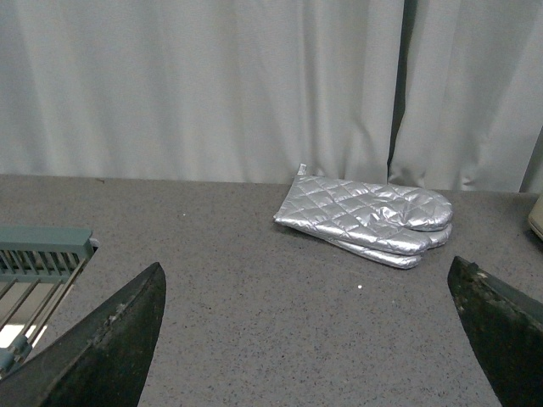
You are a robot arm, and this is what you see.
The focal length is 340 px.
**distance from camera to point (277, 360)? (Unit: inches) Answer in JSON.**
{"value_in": 13.8}

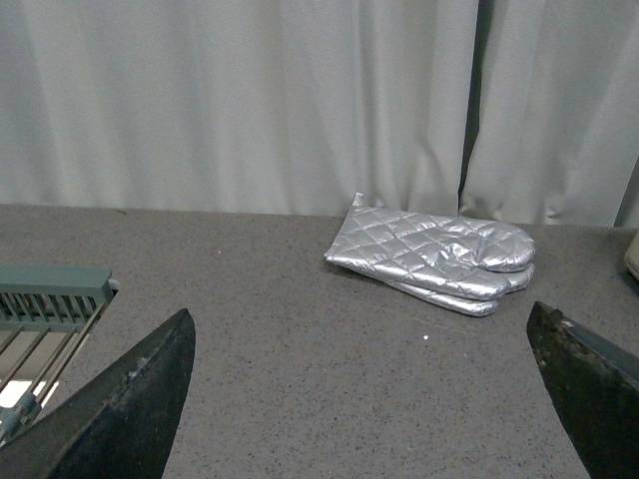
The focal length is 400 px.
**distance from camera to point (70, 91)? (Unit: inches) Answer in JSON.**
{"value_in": 22.1}

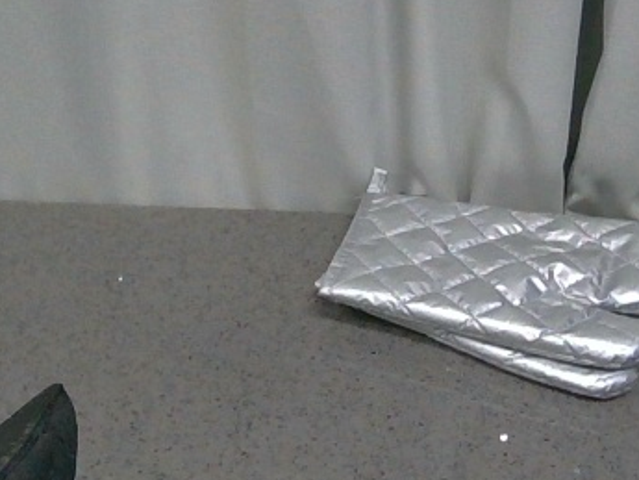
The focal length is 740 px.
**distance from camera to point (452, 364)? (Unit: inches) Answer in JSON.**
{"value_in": 19.4}

